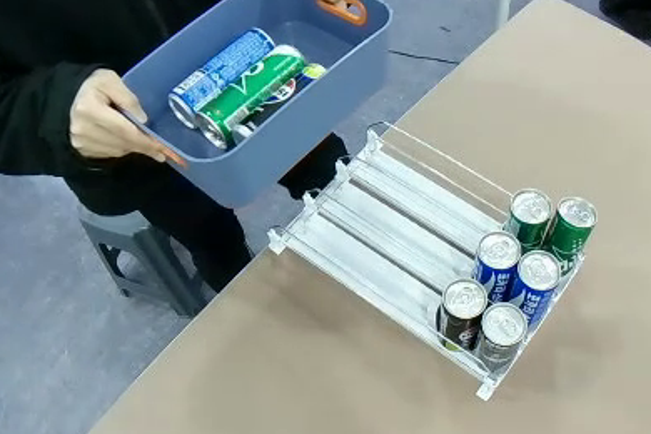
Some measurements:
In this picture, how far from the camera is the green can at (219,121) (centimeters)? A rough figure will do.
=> Approximately 64 cm
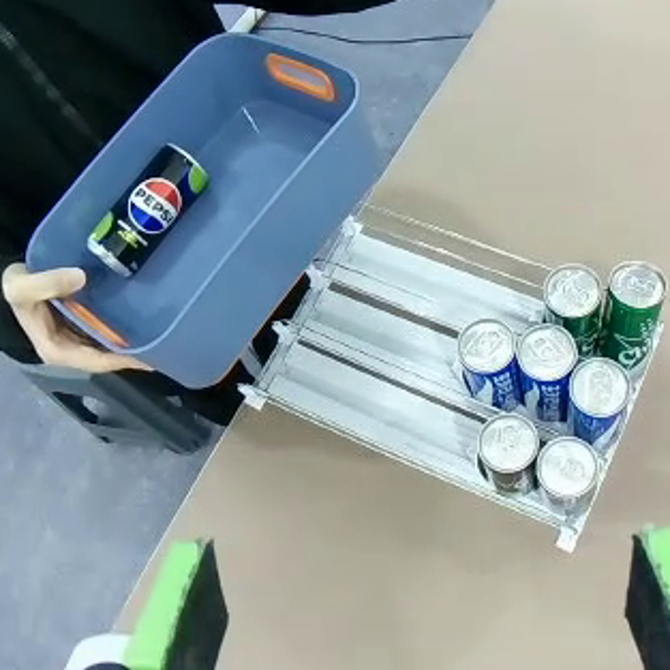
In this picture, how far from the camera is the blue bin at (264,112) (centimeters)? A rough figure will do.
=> Approximately 71 cm
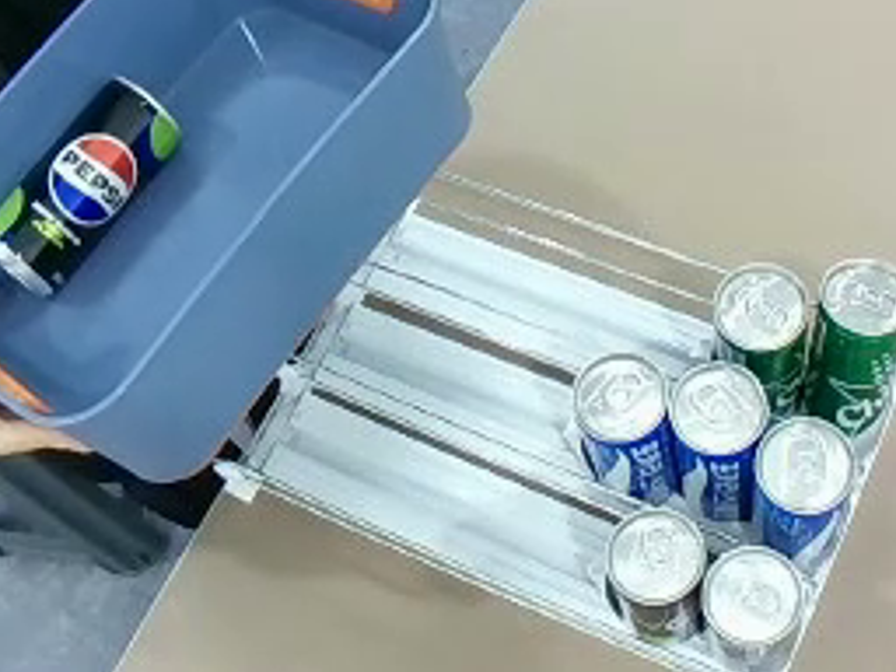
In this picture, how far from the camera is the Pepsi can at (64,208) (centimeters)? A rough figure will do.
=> Approximately 61 cm
